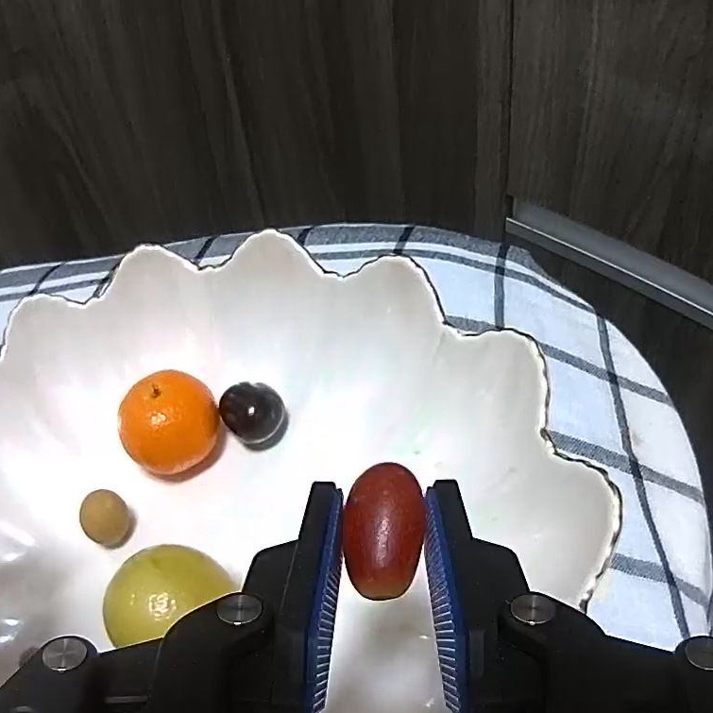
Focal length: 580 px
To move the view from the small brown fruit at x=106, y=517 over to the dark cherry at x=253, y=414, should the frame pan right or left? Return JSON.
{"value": "right"}
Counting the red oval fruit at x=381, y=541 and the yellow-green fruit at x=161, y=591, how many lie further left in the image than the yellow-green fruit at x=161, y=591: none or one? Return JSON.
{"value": "none"}
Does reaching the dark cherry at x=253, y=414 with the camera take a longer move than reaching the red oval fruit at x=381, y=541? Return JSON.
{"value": "yes"}
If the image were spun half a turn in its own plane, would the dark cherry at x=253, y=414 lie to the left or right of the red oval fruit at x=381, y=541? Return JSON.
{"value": "right"}
